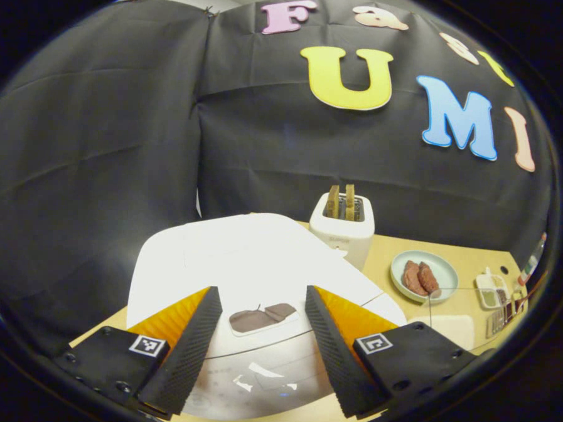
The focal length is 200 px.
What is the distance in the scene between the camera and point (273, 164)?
764mm

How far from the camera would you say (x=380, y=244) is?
62.6 cm

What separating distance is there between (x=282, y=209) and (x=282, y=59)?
2.351ft

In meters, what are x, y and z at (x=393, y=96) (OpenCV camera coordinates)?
(0.404, -0.442, 0.508)

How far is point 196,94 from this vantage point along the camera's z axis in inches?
27.83

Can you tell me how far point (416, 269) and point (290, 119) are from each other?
691 mm

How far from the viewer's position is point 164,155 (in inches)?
26.83

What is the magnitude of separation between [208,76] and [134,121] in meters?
0.42

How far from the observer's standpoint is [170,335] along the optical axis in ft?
0.24

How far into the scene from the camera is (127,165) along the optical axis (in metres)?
0.56

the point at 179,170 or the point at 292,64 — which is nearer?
the point at 292,64

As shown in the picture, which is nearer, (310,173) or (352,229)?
(352,229)

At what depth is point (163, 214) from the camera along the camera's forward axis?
741mm

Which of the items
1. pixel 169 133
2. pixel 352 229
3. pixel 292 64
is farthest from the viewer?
pixel 169 133

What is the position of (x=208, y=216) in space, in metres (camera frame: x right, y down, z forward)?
(-0.382, 0.031, 1.002)

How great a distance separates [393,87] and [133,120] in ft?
3.14

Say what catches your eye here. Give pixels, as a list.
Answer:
- rice cooker (246,261)

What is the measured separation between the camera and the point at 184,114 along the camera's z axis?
701 mm
